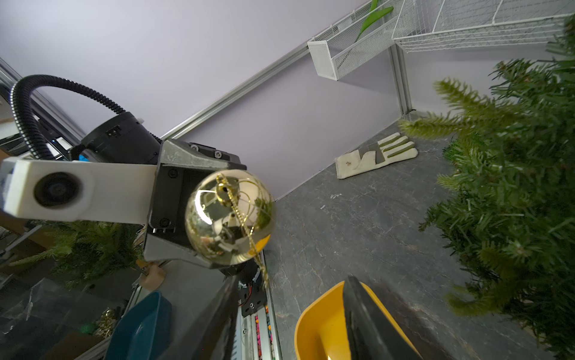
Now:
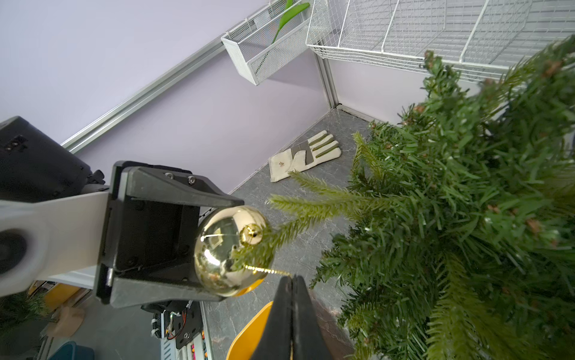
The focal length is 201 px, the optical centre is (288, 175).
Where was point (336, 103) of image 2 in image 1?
[409, 109]
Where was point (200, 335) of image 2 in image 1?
[264, 308]
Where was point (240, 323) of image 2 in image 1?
[304, 304]
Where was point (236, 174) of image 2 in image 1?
[302, 171]
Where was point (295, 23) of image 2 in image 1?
[376, 26]
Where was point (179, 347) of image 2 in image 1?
[244, 315]
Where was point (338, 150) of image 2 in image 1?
[414, 151]
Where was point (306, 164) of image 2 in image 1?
[377, 163]
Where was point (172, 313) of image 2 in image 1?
[240, 284]
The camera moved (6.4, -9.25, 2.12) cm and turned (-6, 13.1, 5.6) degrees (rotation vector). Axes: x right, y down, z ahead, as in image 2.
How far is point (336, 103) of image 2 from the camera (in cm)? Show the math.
Same point in image 1: (409, 109)
Lens distortion: small, but non-square pixels can throw off triangulation
Estimated depth ≈ 84.2 cm
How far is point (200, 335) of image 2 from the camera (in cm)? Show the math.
Same point in image 1: (264, 308)
Lens distortion: small, but non-square pixels can throw off triangulation
Estimated depth ≈ 48.2 cm
